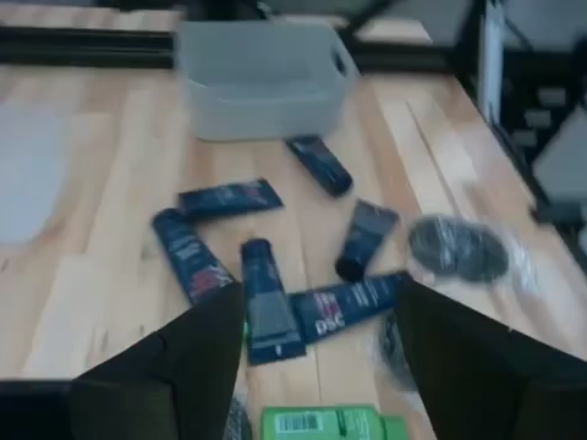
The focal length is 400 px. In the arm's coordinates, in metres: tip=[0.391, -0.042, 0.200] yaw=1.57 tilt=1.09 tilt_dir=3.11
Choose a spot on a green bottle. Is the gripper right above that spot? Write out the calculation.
Green bottle: at (317, 423)
Spot straight below the gripper: below the image
Offset right in the image ≈ 0.019 m
Offset up in the image ≈ 0.017 m
Image right, in the arm's axes = (cos(yaw), sin(yaw)) = (cos(1.57), sin(1.57)) = (0.001, 1.000)
Image up, in the arm's axes = (-sin(yaw), cos(yaw)) = (-1.000, 0.001)
Move = offset right · image right + offset up · image up = 0.019 · (0.001, 1.000) + 0.017 · (-1.000, 0.001) = (-0.017, 0.019) m
Target = tip + move = (0.391, -0.042) + (-0.017, 0.019) = (0.374, -0.023) m
Distance to move = √((-0.017)² + 0.019²) = 0.025 m
Lined up (within 0.02 m)? 0.025 ≥ 0.02, so no
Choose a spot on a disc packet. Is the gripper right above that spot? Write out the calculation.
Disc packet: at (457, 245)
Spot straight below the gripper: below the image
Offset right in the image ≈ 0.166 m
Offset up in the image ≈ 0.183 m
Image right, in the arm's axes = (cos(yaw), sin(yaw)) = (cos(1.57), sin(1.57)) = (0.001, 1.000)
Image up, in the arm's axes = (-sin(yaw), cos(yaw)) = (-1.000, 0.001)
Move = offset right · image right + offset up · image up = 0.166 · (0.001, 1.000) + 0.183 · (-1.000, 0.001) = (-0.183, 0.166) m
Target = tip + move = (0.391, -0.042) + (-0.183, 0.166) = (0.208, 0.124) m
Distance to move = √((-0.183)² + 0.166²) = 0.247 m
Lined up (within 0.02 m)? 0.247 ≥ 0.02, so no
